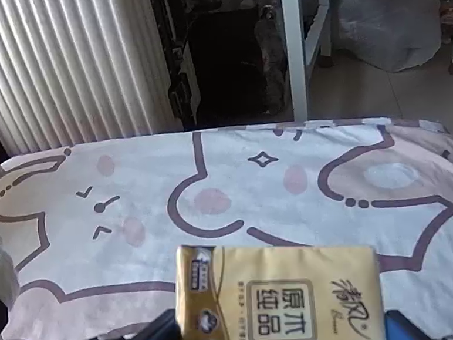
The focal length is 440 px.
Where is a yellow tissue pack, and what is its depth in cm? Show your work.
Location: (271, 323)
Opposite edges: (177, 322), (383, 322)
Span in the image = 383 - 177 = 206 px
True span ≈ 6.5 cm
Distance = focal length × true span / span in the image = 440 × 6.5 / 206 = 13.9 cm
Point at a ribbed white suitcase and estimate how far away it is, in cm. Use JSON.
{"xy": [60, 10], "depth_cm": 50.6}
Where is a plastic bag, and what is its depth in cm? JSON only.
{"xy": [386, 13], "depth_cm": 94.6}
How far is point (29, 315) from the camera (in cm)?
41.2
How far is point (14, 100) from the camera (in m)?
0.61
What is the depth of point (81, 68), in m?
0.58
